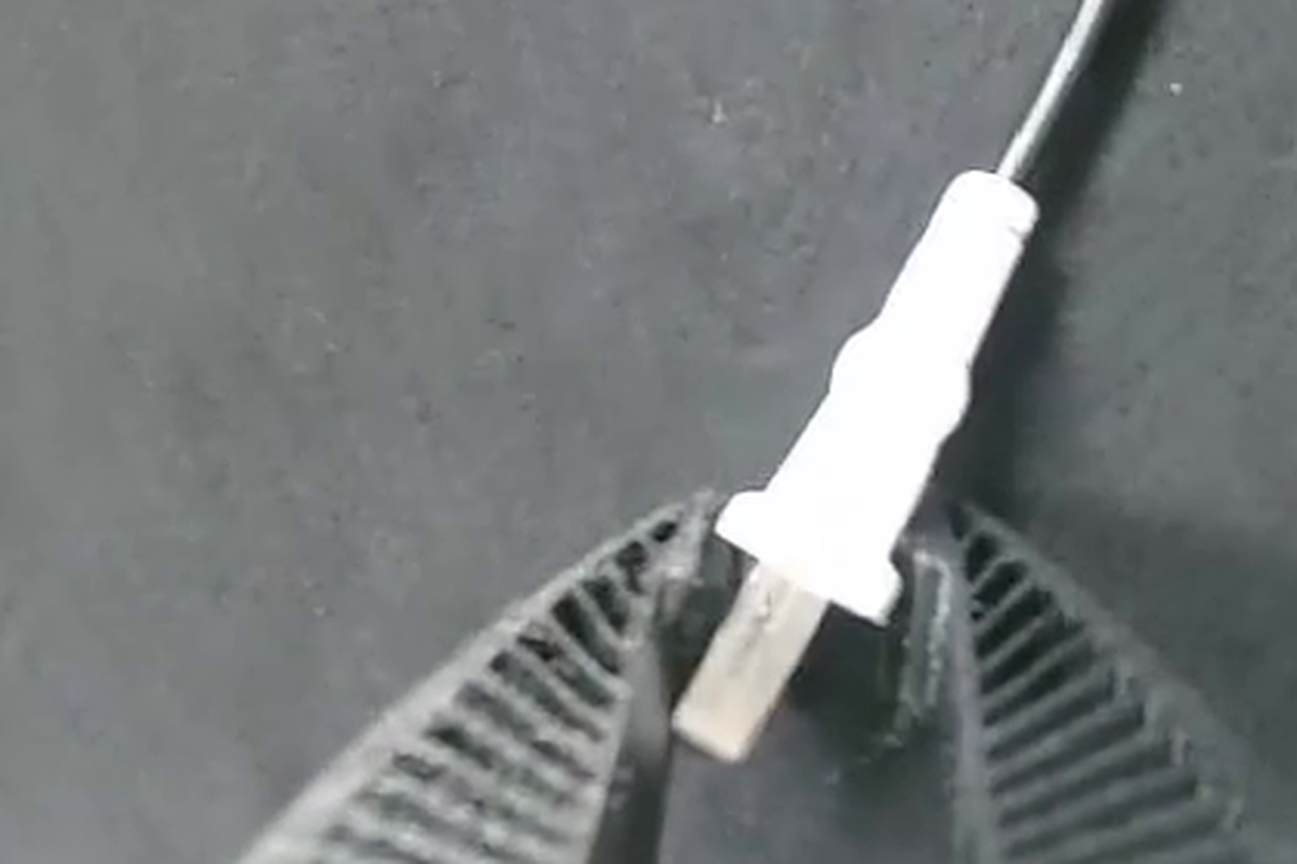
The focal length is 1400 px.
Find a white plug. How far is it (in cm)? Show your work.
Position in the image: (818, 531)
Edges: (733, 757), (941, 197)
Apparent size = √((941 − 733)² + (757 − 197)²) = 597 px
Physical size ≈ 5.2 cm
Depth = focal length × physical size ÷ apparent size = 1400 × 5.2 ÷ 597 = 12.2 cm
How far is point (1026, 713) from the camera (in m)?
0.099
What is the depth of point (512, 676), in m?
0.104
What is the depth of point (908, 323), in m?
0.117
